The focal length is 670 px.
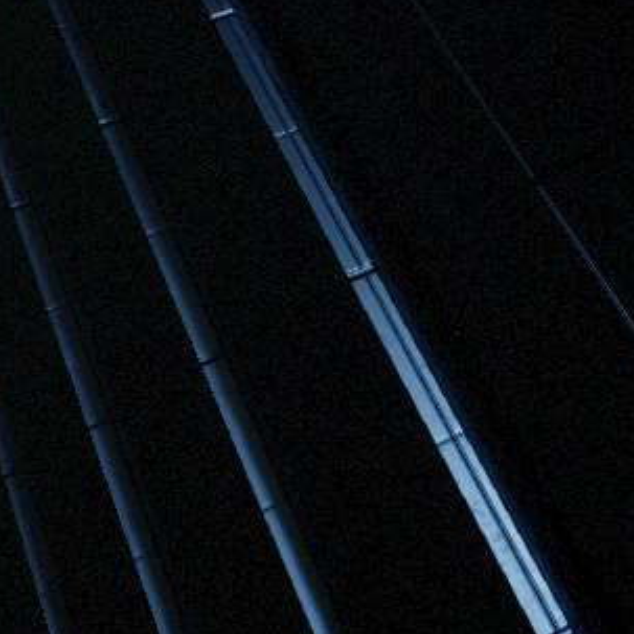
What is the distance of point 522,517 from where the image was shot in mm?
3055

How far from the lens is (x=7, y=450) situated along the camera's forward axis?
14.3 feet

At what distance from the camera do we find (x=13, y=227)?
13.4ft

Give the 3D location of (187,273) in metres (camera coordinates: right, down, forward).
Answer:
(-0.72, -0.25, 3.56)

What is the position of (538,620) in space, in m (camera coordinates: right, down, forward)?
(0.76, 1.07, 2.89)

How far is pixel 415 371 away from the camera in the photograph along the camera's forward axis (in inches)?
119

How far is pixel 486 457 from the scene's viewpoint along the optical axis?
3.07 m

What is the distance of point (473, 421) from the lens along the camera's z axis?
315cm

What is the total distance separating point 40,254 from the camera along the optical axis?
13.3 feet

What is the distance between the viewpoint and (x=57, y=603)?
425 cm

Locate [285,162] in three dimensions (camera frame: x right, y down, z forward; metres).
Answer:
(-0.16, -0.74, 3.12)

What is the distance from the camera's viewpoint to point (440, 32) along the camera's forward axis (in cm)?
295
